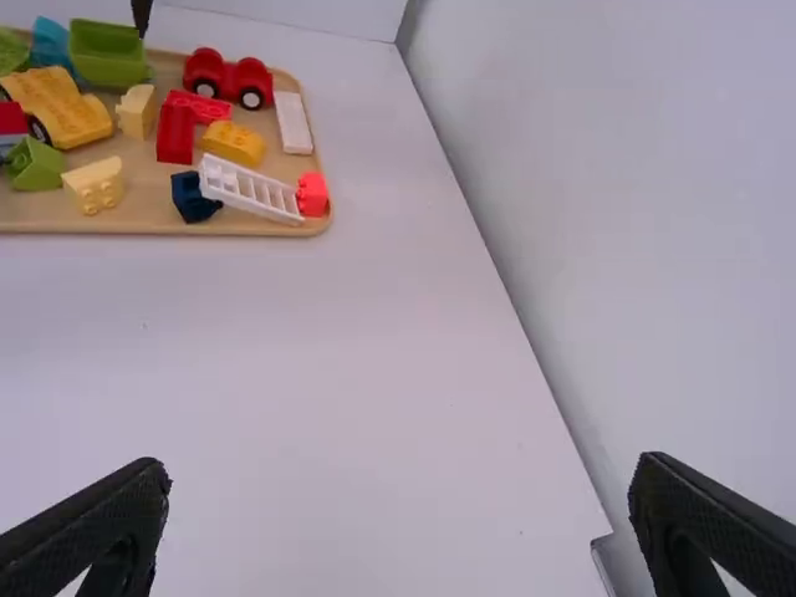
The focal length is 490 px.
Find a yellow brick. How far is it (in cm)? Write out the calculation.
Location: (225, 139)
Edge pixels: (206, 131), (264, 154)
Size in the image = sqrt((264 - 206)^2 + (154 - 131)^2) = 62 px
Physical size: about 5.9 cm
Distance from the camera = focal length * physical size / size in the image = 490 * 5.9 / 62 = 46.6 cm
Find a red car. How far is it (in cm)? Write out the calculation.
Location: (244, 81)
Edge pixels: (185, 63), (272, 90)
Size in the image = sqrt((272 - 185)^2 + (90 - 63)^2) = 91 px
Physical size: about 9.5 cm
Distance from the camera = focal length * physical size / size in the image = 490 * 9.5 / 91 = 51.2 cm
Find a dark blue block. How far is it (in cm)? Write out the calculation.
Location: (194, 208)
Edge pixels: (173, 174), (208, 218)
Size in the image = sqrt((208 - 173)^2 + (218 - 174)^2) = 56 px
Physical size: about 4.6 cm
Distance from the camera = focal length * physical size / size in the image = 490 * 4.6 / 56 = 40.2 cm
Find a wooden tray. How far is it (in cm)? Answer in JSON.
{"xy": [144, 212], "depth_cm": 43.0}
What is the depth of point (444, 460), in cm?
39.3
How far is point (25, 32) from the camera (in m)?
0.499
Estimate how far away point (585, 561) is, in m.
0.384
